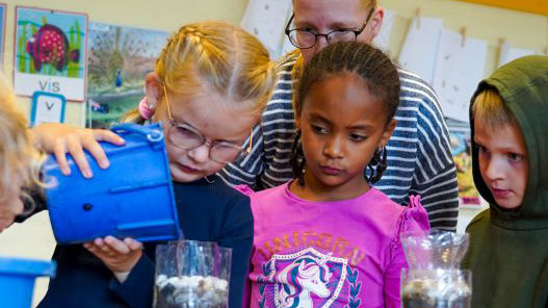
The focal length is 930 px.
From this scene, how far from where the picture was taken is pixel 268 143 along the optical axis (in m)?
1.96

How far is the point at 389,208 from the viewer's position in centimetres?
169

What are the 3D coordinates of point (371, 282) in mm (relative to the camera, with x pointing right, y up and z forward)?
(168, -221, 1610)

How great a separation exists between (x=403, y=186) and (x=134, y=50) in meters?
1.63

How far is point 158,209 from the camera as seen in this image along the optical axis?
1140 mm

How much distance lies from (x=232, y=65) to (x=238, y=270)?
309 mm

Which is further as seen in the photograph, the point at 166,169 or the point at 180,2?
the point at 180,2

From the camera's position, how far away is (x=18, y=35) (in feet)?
10.2

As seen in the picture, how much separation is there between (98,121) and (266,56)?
1828 millimetres

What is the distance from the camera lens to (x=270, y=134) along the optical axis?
194 centimetres

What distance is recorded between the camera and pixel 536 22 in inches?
164

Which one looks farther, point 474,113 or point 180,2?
point 180,2

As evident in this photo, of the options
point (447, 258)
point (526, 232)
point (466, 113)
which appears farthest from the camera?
point (466, 113)

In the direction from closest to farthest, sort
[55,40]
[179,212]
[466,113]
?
[179,212] → [55,40] → [466,113]

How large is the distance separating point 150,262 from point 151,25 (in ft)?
7.07

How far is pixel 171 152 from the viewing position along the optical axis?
4.56ft

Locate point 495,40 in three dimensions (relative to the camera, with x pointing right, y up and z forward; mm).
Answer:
(948, 487, 4060)

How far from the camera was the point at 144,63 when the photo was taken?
330 cm

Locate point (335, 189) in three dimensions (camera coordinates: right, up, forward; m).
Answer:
(0.11, -0.07, 1.71)

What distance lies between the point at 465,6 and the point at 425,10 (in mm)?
213

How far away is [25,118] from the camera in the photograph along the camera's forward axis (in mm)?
976

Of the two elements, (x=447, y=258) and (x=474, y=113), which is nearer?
(x=447, y=258)

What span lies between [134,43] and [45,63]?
1.09ft
